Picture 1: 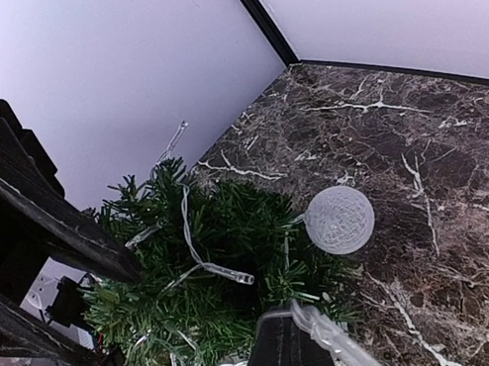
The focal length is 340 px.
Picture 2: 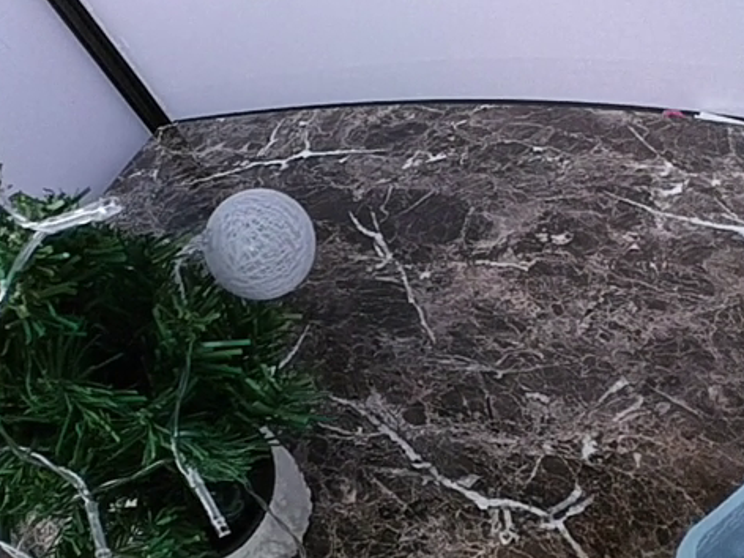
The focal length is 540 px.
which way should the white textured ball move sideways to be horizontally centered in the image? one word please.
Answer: right
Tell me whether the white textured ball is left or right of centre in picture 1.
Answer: right
